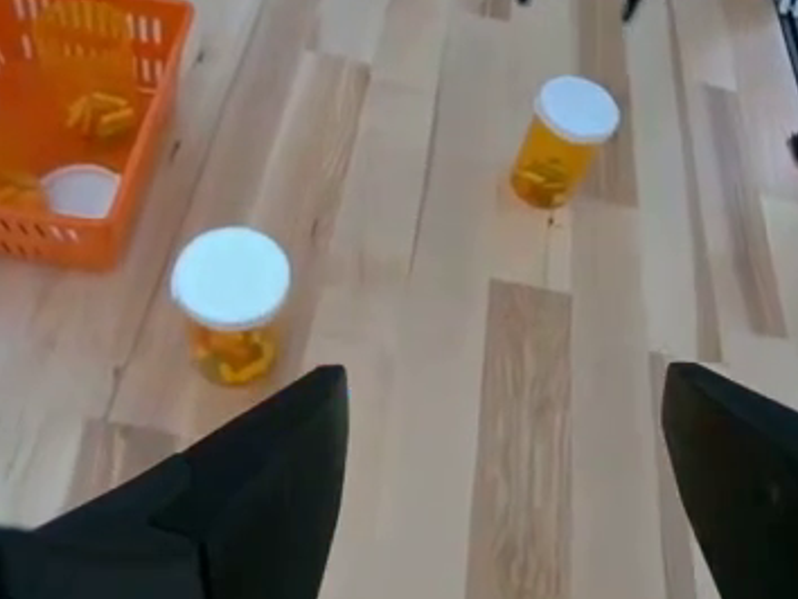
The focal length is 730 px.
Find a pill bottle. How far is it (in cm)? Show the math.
Position in the image: (233, 271)
Opposite edges: (181, 307), (280, 307)
Size in pixels = 280 - 181 = 99 px
Actual size: about 3.7 cm
Distance from the camera = focal length * actual size / size in pixels = 730 * 3.7 / 99 = 27.3 cm
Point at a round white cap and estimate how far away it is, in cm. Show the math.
Position in the image: (580, 113)
Opposite edges: (542, 91), (614, 128)
Size in pixels = sqrt((614 - 542)^2 + (128 - 91)^2) = 81 px
Actual size: about 4.3 cm
Distance from the camera = focal length * actual size / size in pixels = 730 * 4.3 / 81 = 38.8 cm
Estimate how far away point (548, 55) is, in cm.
51.4
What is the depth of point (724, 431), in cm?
8.6
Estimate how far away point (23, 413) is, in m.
0.305
